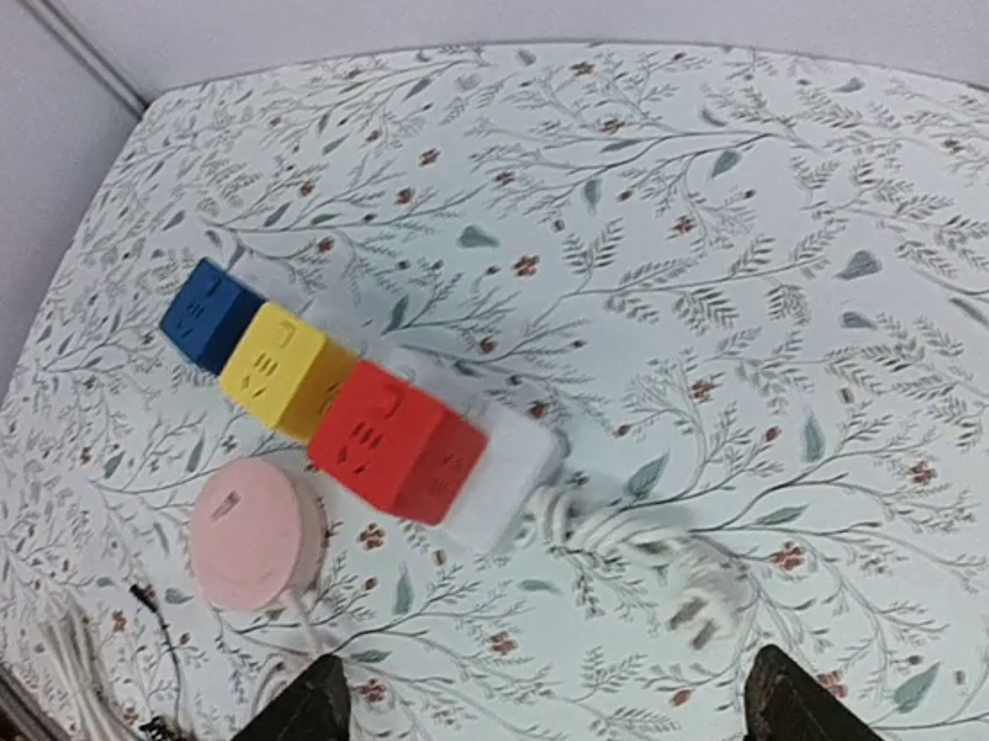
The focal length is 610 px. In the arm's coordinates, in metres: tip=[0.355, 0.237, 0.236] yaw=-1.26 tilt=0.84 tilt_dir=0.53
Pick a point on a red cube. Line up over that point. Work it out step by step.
Red cube: at (396, 446)
Going straight down, the gripper lands at: (652, 626)
Error right in the picture ≈ -0.104 m
Error up in the picture ≈ 0.086 m
Picture right, in the arm's axes = (cos(yaw), sin(yaw)) = (cos(-1.26), sin(-1.26)) = (0.306, -0.952)
Picture up, in the arm's axes = (-sin(yaw), cos(yaw)) = (0.952, 0.306)
Move = error right × picture right + error up × picture up = -0.104 × (0.306, -0.952) + 0.086 × (0.952, 0.306) = (0.050, 0.125) m
New position = tip + move = (0.355, 0.237) + (0.050, 0.125) = (0.405, 0.362) m
Distance to move = √(0.050² + 0.125²) = 0.135 m
Lined up to begin with (within 0.02 m)? 0.135 ≥ 0.02, so no
